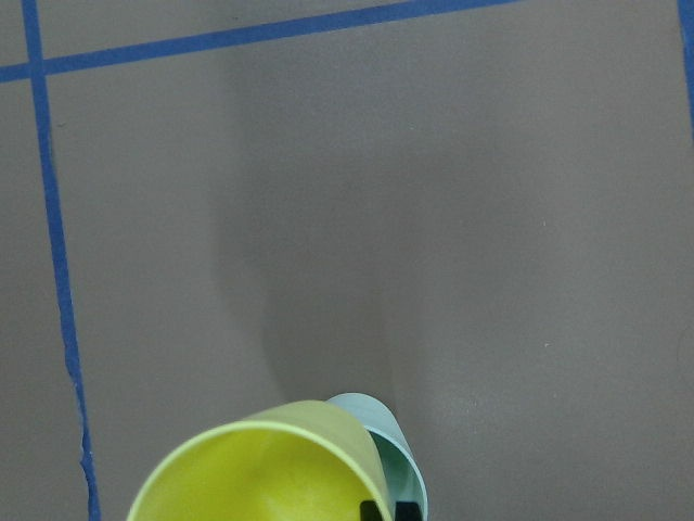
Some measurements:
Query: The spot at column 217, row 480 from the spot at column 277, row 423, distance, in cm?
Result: 4.0
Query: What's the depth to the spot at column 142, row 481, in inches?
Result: 12.9
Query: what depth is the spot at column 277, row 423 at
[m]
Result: 0.173
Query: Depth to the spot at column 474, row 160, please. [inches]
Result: 12.1
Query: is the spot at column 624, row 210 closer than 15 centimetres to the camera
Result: no
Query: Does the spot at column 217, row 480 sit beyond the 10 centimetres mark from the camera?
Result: yes
